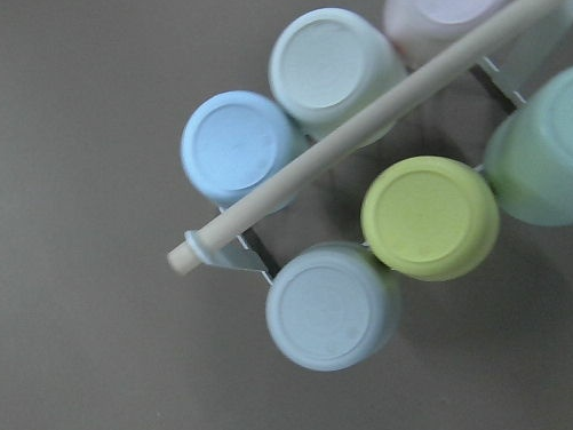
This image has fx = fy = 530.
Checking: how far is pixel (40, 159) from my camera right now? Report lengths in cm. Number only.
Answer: 46.0
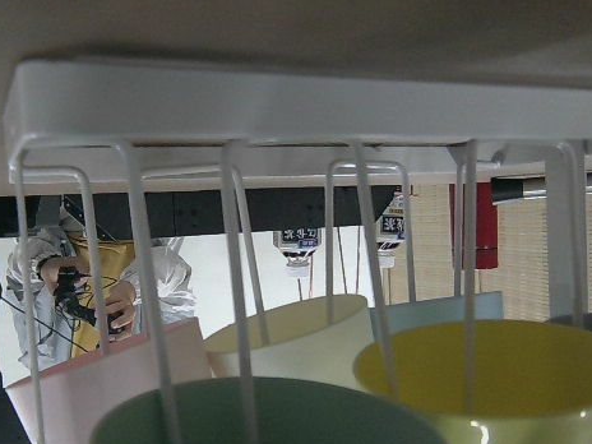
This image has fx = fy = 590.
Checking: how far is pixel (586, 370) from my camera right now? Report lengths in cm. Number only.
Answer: 17.0
